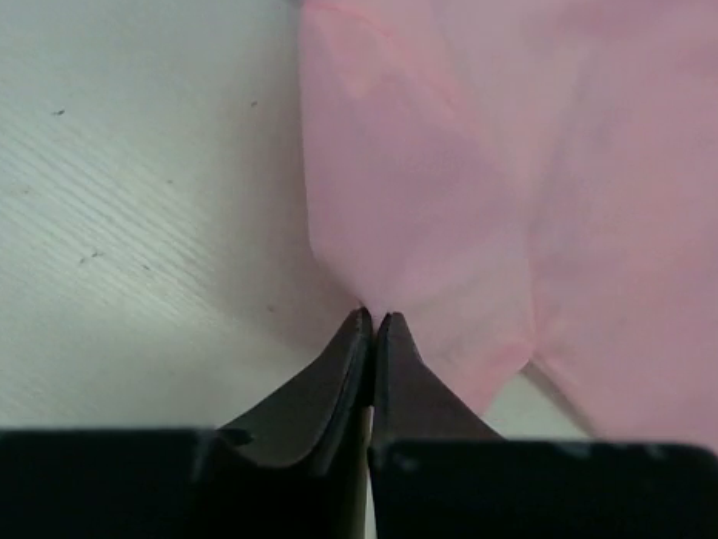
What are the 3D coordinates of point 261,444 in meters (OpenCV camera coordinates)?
(-0.011, 0.021, 0.073)

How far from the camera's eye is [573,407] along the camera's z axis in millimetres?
318

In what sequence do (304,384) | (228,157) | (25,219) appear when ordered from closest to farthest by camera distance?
(304,384), (25,219), (228,157)

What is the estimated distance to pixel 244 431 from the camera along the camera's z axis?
7.9cm

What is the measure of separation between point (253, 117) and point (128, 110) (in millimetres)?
51

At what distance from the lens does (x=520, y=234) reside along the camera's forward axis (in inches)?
11.55

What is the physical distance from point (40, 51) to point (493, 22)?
0.649 feet

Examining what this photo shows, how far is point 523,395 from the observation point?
310 millimetres

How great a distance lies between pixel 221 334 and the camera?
26.0cm

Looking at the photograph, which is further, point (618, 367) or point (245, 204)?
point (618, 367)

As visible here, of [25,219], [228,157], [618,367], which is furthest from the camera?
[618,367]

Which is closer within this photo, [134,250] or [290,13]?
[134,250]

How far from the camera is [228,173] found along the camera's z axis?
10.47 inches

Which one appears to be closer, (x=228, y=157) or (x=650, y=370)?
(x=228, y=157)

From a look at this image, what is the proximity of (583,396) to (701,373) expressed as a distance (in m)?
0.079

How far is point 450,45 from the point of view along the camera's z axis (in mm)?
272

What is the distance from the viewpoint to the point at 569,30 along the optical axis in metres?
0.304

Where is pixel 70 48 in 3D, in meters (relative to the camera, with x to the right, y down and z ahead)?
(-0.115, -0.088, 0.247)

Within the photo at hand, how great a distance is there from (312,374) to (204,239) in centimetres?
17.1

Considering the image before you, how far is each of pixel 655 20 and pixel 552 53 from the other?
76 mm

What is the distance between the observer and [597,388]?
315 mm

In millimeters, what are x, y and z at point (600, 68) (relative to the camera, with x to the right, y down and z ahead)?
(129, -108, 313)

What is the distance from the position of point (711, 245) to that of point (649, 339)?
2.75 inches
